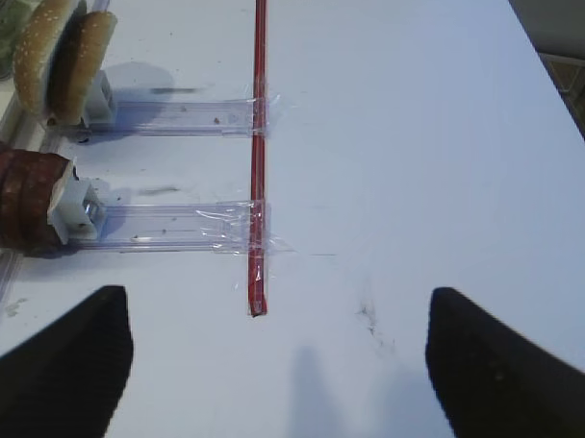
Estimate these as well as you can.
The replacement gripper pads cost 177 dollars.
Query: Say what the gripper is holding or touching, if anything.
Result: nothing visible
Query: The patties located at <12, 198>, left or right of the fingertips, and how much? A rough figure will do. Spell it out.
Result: left sixteen centimetres
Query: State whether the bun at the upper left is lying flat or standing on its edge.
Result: The bun is standing on its edge.
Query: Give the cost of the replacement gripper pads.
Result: 177 dollars
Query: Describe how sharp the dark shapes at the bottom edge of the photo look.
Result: blurry, out of focus
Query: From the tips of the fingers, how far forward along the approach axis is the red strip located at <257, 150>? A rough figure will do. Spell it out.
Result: twenty-seven centimetres
